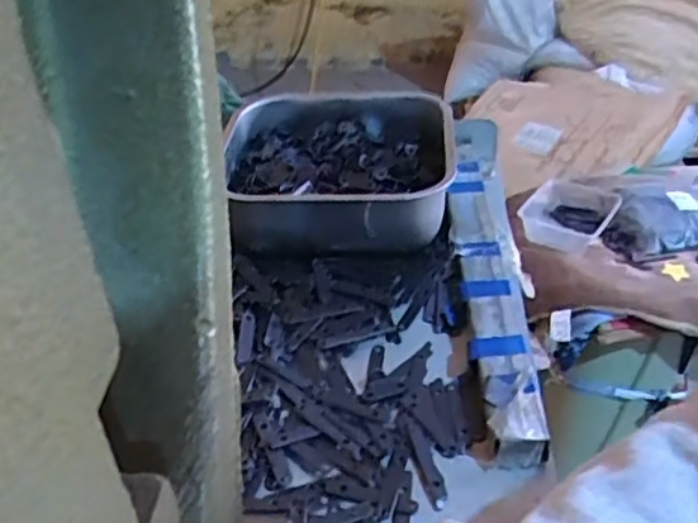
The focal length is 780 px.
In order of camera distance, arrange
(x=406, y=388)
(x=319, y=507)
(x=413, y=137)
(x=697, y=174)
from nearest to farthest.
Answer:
1. (x=319, y=507)
2. (x=406, y=388)
3. (x=413, y=137)
4. (x=697, y=174)

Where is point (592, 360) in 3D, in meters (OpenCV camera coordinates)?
(0.314, 0.128, 1.023)

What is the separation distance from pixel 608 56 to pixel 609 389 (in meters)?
1.430

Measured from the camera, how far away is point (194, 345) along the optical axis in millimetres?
146

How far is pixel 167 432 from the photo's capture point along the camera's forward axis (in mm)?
146

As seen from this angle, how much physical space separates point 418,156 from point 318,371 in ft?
0.769

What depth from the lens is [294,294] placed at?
543 millimetres

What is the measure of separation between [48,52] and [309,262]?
421 millimetres

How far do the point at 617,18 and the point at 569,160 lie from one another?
1.831 feet

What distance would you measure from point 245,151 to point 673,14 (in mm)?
1911

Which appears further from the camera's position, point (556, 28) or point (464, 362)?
point (556, 28)

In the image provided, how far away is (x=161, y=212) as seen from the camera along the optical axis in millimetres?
147

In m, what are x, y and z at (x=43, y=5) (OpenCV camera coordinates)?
(-0.054, -0.046, 0.139)

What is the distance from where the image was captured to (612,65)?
7.029 ft

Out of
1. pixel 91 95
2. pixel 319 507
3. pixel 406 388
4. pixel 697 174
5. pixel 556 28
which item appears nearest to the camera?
pixel 91 95

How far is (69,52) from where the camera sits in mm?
142

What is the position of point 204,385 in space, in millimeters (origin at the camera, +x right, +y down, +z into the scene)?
(-27, 23, 147)

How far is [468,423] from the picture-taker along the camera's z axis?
0.447 meters

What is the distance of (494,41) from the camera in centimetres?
229.0

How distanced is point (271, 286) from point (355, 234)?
0.227ft

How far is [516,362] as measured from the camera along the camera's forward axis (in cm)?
45.8

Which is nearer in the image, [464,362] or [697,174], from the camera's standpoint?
[464,362]
